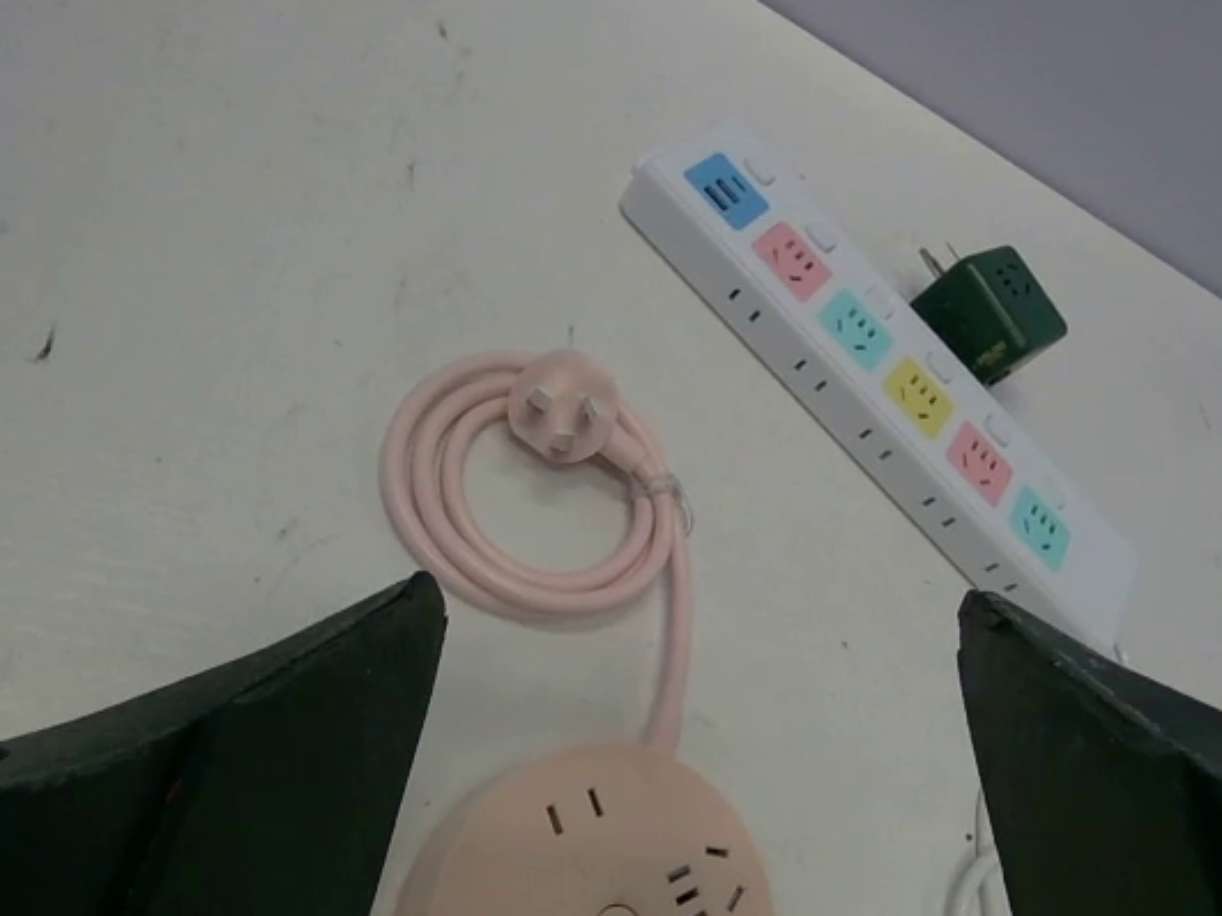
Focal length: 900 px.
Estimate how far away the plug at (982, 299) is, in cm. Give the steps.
True size: about 5.8 cm
Endpoints: (938, 333), (1026, 267)
Apparent size = sqrt((1026 - 938)^2 + (333 - 267)^2) = 110 px
Distance = focal length * true size / apparent size = 900 * 5.8 / 110 = 47.5 cm
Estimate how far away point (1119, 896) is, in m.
0.086
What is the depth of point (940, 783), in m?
0.352
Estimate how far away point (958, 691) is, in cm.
38.1
